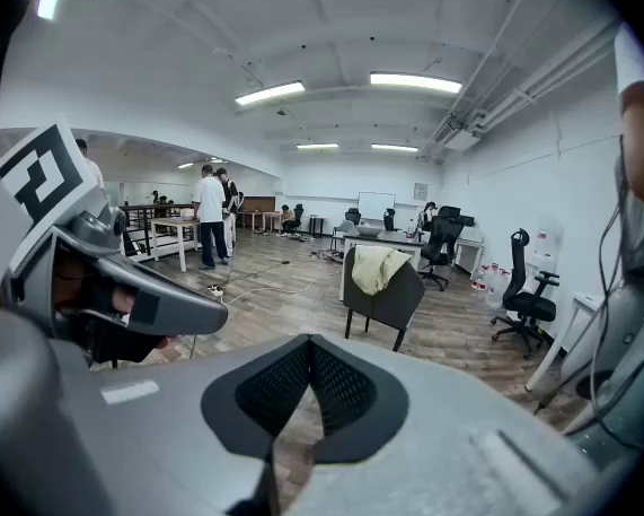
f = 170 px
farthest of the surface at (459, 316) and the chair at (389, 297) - the surface at (459, 316)
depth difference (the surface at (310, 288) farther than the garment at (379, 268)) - 1.4 m
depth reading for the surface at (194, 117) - 2.3 m
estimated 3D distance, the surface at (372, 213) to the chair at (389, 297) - 5.1 m
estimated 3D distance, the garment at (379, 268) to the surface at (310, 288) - 1.5 m
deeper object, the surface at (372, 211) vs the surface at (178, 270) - the surface at (372, 211)
